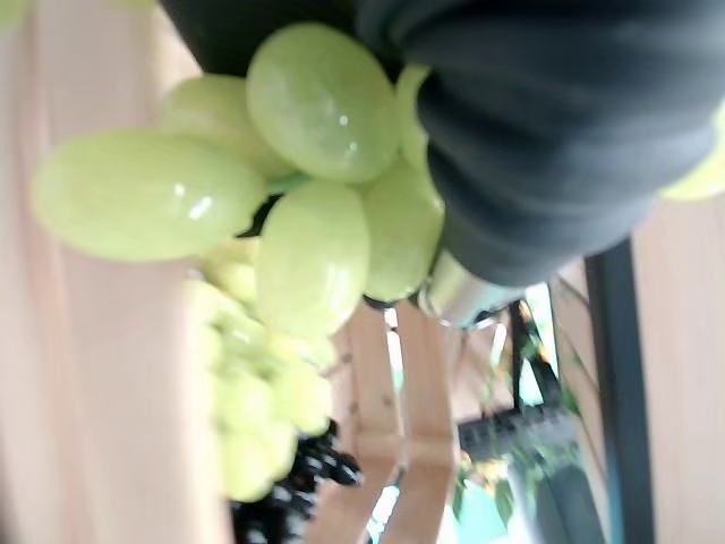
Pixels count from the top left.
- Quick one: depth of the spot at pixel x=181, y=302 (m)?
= 0.080
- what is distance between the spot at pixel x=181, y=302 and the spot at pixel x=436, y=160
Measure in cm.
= 6.2
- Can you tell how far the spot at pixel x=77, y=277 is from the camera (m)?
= 0.075
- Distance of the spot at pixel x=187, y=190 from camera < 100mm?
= yep
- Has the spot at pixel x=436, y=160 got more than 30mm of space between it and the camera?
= yep
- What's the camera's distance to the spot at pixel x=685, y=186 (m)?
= 0.066
